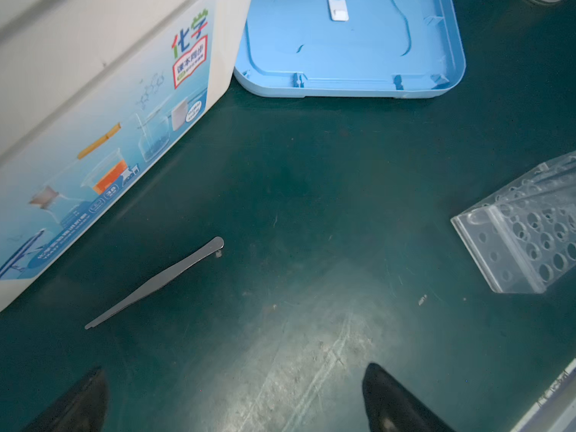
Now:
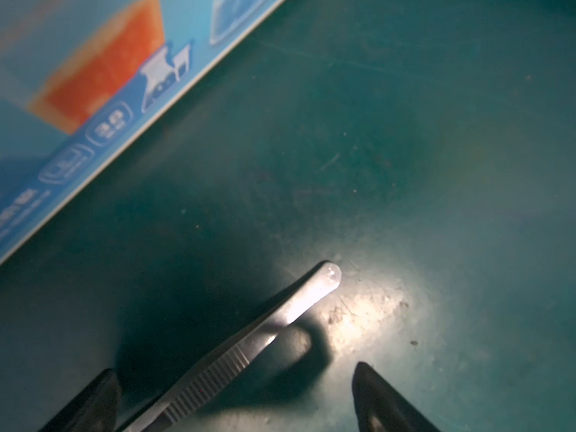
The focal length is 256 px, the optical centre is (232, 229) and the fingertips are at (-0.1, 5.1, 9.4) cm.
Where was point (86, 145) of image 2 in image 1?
[103, 198]
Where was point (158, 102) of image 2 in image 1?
[128, 182]
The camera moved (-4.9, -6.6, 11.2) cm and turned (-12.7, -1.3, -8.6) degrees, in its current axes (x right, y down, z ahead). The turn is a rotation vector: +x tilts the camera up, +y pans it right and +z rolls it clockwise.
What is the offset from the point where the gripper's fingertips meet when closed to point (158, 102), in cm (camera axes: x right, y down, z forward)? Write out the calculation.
Same point in image 1: (128, 182)
Lens distortion: small, but non-square pixels can throw off triangulation
Depth by eye ≈ 8.3 cm
Right of the camera ≈ -2.4 cm
Down from the camera ≈ -3.9 cm
From the fingertips = (right, down, depth) - fingertips = (-2.4, -3.9, 8.3) - (-0.1, 5.1, 9.4) = (-2.3, -9.0, -1.1) cm
Between the fingers? no
